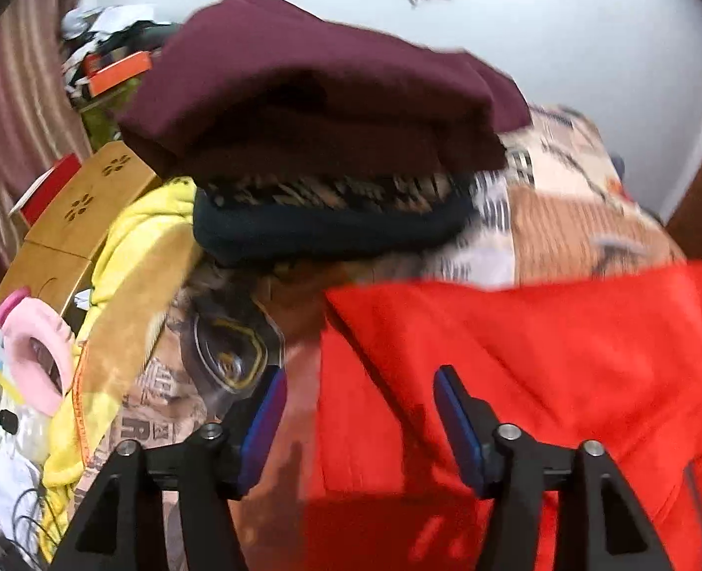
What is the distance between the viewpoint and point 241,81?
0.098 meters

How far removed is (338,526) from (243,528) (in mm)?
91

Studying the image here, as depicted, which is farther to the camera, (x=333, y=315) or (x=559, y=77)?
(x=559, y=77)

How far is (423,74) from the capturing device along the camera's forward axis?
118 mm

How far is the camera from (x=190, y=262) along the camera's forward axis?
0.873 ft

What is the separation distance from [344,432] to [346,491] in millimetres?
36

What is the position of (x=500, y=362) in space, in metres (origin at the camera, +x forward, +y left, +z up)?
(0.163, -0.090, -0.045)

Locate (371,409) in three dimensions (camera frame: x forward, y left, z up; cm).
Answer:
(16.9, -1.2, -7.3)

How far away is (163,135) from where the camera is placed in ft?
0.367

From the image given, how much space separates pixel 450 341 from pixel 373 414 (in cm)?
6.3

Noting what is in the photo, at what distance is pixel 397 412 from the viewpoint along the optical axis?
16.4cm

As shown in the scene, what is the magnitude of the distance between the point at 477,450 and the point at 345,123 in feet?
0.486

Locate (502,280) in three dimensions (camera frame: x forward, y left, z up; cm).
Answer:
(24.1, -13.1, 0.5)

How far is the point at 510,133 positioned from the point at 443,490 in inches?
9.49

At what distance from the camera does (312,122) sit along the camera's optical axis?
0.133 m

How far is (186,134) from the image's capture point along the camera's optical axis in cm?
11.5

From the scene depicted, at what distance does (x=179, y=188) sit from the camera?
308mm

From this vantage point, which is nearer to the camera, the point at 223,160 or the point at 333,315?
the point at 223,160

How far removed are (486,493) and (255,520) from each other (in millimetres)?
198

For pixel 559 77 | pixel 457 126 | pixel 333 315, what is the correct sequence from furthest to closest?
1. pixel 559 77
2. pixel 333 315
3. pixel 457 126

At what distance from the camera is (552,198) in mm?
288

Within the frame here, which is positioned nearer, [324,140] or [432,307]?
[324,140]

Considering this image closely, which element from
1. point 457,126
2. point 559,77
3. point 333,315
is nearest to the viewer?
point 457,126
